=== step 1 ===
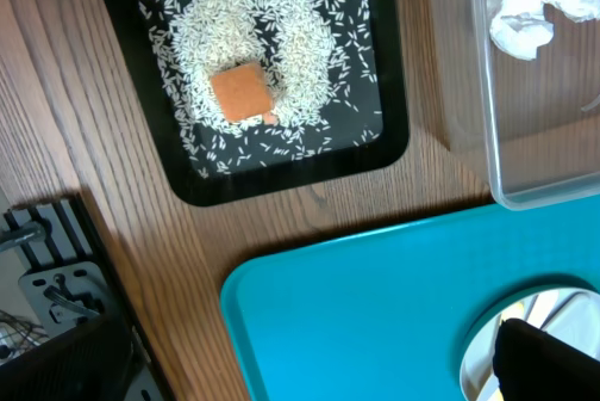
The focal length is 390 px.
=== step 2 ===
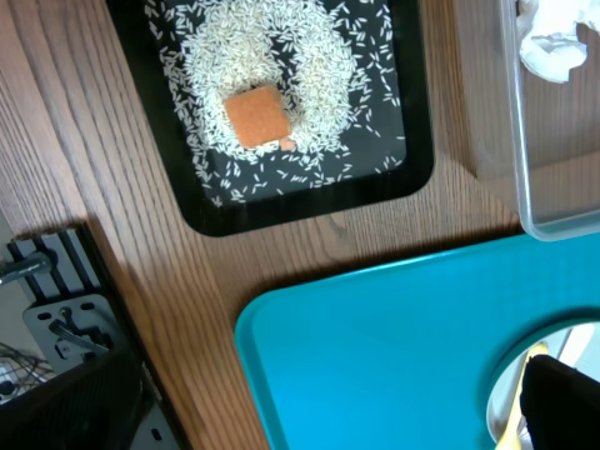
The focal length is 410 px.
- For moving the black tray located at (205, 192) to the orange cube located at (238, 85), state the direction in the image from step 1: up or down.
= up
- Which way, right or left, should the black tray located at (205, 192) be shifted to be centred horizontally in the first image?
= right
